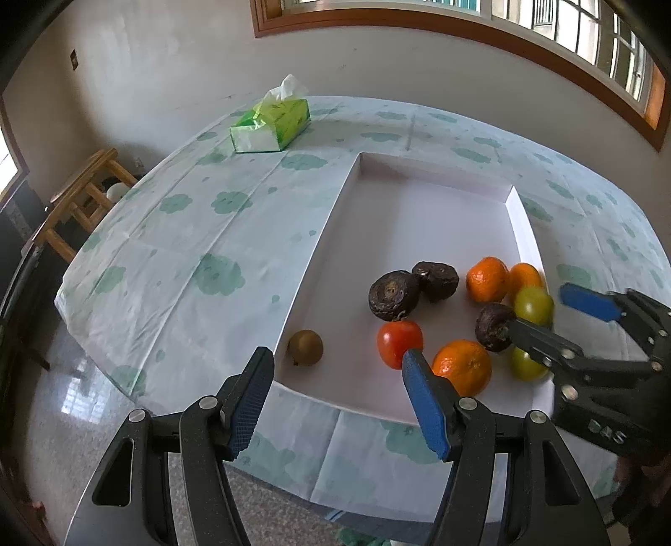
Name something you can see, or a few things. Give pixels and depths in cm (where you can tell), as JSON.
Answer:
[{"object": "shallow white tray", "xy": [419, 219], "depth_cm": 26.2}, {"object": "red tomato", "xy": [399, 342], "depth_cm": 15.9}, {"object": "white tablecloth", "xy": [201, 234], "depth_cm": 27.4}, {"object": "plain pale wall", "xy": [167, 63]}, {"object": "green tissue box", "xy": [273, 124], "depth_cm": 33.8}, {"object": "brown kiwi", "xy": [305, 346], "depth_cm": 16.9}]

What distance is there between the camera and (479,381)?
138 mm

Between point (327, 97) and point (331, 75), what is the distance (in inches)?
9.66

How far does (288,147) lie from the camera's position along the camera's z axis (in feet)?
1.241

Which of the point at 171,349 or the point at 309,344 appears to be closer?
the point at 309,344

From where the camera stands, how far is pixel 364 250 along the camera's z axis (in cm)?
24.0

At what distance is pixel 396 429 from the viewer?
0.156 m

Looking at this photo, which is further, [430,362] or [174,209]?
[174,209]

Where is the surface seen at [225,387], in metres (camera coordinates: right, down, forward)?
(-0.040, 0.037, 0.082)

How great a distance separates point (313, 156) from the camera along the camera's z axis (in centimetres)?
35.3

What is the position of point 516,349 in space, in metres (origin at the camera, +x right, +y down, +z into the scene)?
(0.137, 0.049, 0.157)

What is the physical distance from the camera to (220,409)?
7.0 cm

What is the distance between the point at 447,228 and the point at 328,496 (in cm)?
26.7

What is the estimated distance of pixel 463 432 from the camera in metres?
0.063

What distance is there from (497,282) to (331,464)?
178mm

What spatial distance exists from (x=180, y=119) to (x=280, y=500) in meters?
1.550

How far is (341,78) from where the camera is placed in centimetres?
66.3

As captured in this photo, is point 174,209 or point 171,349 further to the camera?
point 174,209
